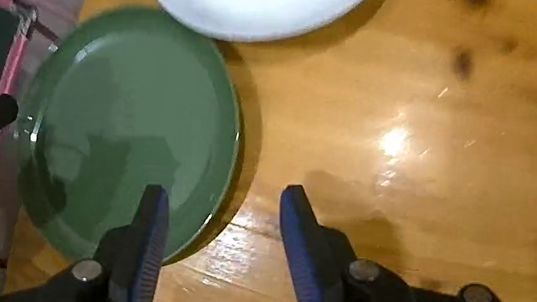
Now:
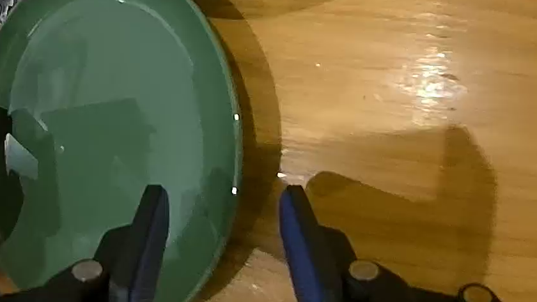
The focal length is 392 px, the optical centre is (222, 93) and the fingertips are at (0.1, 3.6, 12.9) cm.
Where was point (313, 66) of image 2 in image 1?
[288, 101]
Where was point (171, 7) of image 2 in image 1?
[200, 52]
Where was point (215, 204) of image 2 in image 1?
[207, 196]
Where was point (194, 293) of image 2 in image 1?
[182, 248]
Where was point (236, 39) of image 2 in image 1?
[239, 79]
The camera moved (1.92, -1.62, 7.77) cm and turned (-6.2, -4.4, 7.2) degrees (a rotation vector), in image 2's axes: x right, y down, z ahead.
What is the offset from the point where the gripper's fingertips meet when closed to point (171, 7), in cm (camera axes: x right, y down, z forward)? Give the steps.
Same point in image 1: (200, 52)
Lens distortion: small
Corrected for the turn = (200, 52) rotated by (6.2, 4.4, -7.2) degrees = (222, 10)
Parallax in x = 222 − 171 = 51 px
Pixels from centre = 222 − 222 = 0 px
Depth = (focal length × move right − pixels from centre × move ahead) ÷ parallax = (392 × 1.92 − 0 × 7.77) ÷ 51 = (752.64 − 0) ÷ 51 = 752.64 ÷ 51 = 14.8 cm
Right of the camera = (x − centre x) × depth ÷ focal length = (171 − 222) × 14.8 ÷ 392 = -1.9 cm
Down from the camera = (y − centre y) × depth ÷ focal length = (7 − 93) × 14.8 ÷ 392 = -3.2 cm
Offset = (right, down, depth) − fingertips = (-1.9, -3.2, 14.8) − (0.1, 3.6, 12.9) = (-2.0, -6.8, 1.9) cm
Between the fingers? no
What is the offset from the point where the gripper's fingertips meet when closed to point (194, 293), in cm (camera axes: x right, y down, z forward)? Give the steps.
Same point in image 1: (182, 248)
Lens distortion: too large to triangulate
Depth by eye ≈ 12.6 cm
Right of the camera ≈ -1.0 cm
Down from the camera ≈ 7.1 cm
Offset = (right, down, depth) − fingertips = (-1.0, 7.1, 12.6) − (0.1, 3.6, 12.9) = (-1.1, 3.5, -0.3) cm
Between the fingers? no
